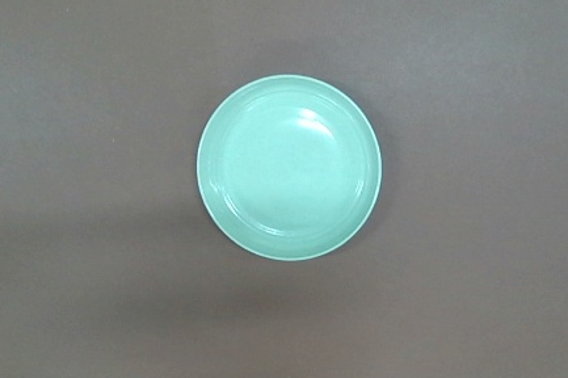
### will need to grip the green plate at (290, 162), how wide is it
Measured across, the green plate at (290, 162) comes to 19.7 cm.

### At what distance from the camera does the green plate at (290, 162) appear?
The distance from the camera to the green plate at (290, 162) is 56.2 cm.

